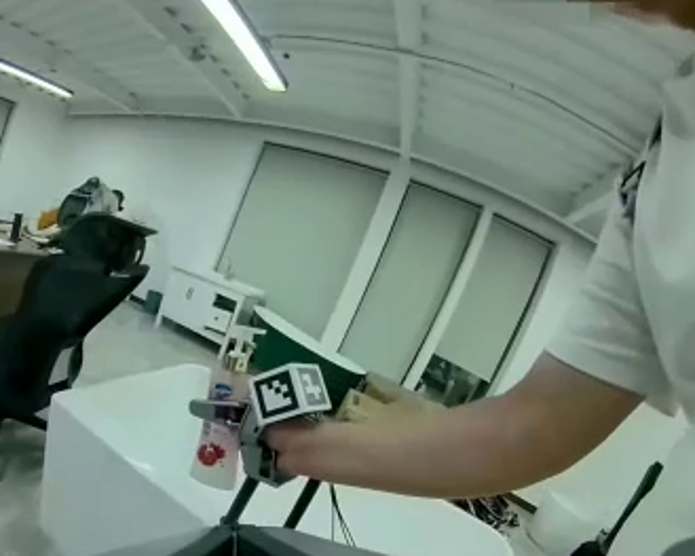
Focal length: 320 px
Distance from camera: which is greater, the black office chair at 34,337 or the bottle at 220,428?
The black office chair.

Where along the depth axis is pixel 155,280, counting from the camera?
It's about 3.78 metres away.

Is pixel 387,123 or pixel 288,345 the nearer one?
That would be pixel 288,345.

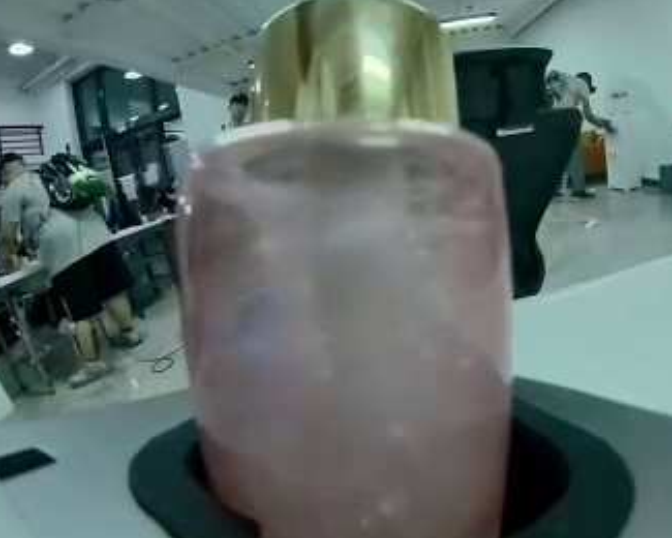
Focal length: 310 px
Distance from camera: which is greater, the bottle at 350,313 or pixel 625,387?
Pixel 625,387.

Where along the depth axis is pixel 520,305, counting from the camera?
It's about 0.54 metres away.

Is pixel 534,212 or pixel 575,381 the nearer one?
That would be pixel 575,381.

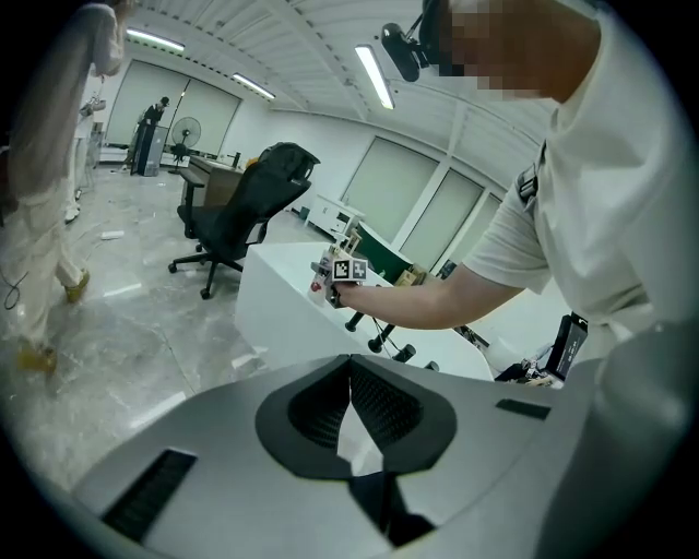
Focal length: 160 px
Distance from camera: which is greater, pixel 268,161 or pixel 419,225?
Pixel 419,225.

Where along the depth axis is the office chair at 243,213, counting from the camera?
It's about 0.75 metres away.

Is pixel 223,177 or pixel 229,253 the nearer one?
That would be pixel 229,253.

